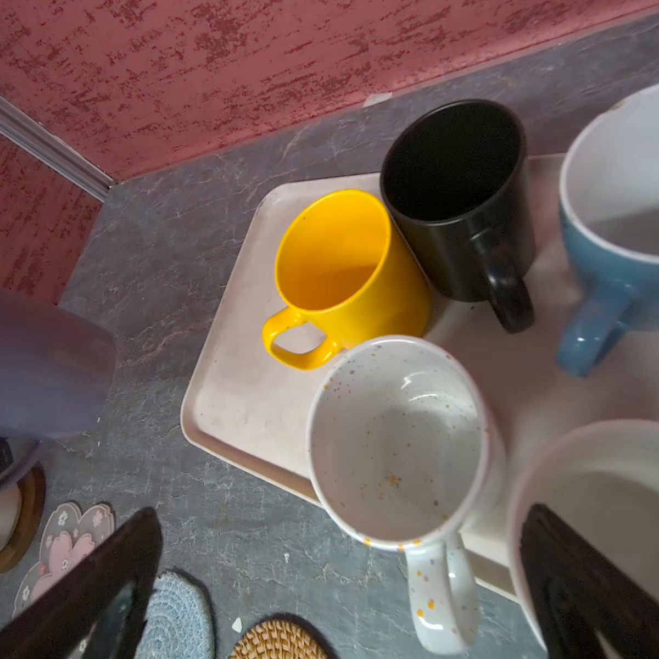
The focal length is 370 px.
To center on the speckled white mug at pixel (x=397, y=445), the arm must translate right.
Depth-wise, along the approach, the speckled white mug at pixel (x=397, y=445) lies in front of the fingers by 128 millimetres.
